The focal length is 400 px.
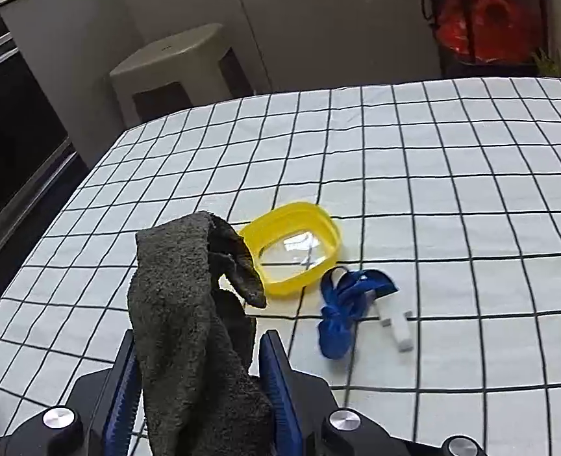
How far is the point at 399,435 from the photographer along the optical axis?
0.578 ft

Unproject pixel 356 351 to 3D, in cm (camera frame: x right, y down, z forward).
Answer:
(4.5, 7.0, 22.0)

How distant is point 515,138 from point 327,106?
216 mm

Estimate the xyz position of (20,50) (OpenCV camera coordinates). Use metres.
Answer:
(-0.531, -0.398, 0.659)

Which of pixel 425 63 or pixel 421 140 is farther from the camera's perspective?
pixel 425 63

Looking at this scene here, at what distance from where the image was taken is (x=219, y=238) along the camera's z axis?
0.407 ft

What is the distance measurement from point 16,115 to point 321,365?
77.2 cm

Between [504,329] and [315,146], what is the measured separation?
0.838 feet

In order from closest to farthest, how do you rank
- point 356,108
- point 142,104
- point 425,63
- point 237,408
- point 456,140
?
point 237,408
point 456,140
point 356,108
point 142,104
point 425,63

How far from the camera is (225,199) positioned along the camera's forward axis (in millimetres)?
365

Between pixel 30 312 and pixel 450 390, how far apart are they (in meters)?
0.345

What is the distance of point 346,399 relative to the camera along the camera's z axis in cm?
19.8

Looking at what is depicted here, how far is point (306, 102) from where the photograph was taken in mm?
468

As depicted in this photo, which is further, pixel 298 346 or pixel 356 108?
pixel 356 108

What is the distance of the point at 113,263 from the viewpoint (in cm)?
33.5

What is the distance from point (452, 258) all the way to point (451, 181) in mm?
86

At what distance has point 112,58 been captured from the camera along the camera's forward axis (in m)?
0.967

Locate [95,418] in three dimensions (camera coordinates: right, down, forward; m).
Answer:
(-0.038, 0.041, 0.071)

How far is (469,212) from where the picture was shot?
0.280 metres

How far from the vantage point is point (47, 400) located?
0.232 m

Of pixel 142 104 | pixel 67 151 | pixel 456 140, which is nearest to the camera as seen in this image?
pixel 456 140

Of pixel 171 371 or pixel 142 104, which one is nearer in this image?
pixel 171 371

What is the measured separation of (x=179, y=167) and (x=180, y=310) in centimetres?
36.4
